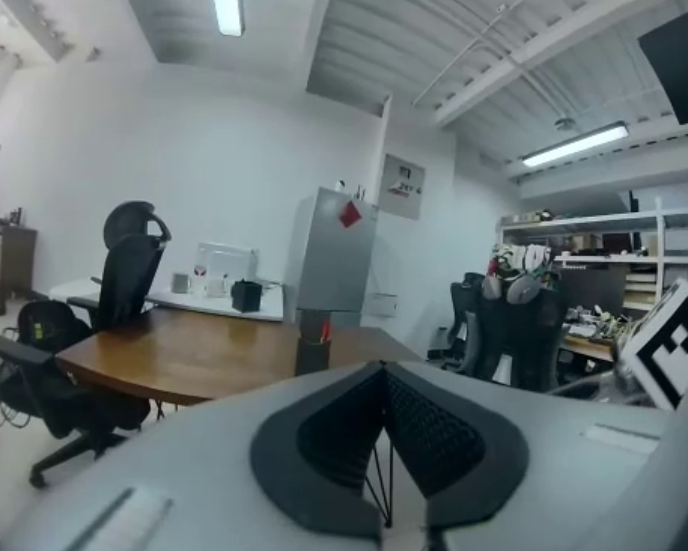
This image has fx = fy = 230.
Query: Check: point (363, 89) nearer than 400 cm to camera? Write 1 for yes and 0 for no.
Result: 1
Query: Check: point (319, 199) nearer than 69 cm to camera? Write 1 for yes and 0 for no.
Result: 0
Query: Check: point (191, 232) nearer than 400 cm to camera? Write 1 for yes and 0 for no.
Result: 1
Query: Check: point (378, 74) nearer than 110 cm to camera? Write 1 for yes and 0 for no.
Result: 0
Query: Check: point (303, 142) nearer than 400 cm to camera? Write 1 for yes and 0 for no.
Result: 1
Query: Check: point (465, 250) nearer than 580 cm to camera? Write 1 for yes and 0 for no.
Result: 1
